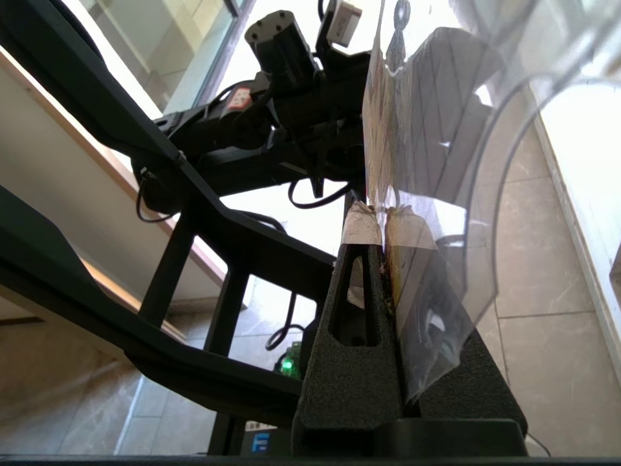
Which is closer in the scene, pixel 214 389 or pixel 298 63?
pixel 214 389

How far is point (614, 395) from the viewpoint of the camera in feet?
3.595

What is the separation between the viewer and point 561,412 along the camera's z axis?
3.686 ft

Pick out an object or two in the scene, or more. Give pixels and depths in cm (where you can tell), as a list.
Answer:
- sleeve [429,129]
- tiled floor [533,271]: 142.2 cm

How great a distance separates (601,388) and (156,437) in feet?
4.370

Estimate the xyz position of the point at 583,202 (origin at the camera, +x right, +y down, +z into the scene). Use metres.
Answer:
(0.838, -0.095, 1.205)

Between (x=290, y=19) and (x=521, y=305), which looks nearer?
(x=290, y=19)

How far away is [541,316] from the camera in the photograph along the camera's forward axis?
1313 millimetres

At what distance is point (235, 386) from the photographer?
17.9 centimetres

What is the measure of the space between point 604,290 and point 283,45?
1175 mm

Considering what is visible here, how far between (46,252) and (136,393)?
1518 millimetres

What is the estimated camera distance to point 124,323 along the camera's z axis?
5.92 inches

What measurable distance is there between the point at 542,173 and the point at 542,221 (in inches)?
10.51

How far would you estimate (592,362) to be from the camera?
3.850 ft

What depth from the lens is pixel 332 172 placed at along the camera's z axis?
0.476 m

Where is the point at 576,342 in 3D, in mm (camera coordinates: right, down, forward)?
(828, 340, 1226)

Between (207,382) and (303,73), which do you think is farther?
(303,73)

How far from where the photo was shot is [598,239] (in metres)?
1.116
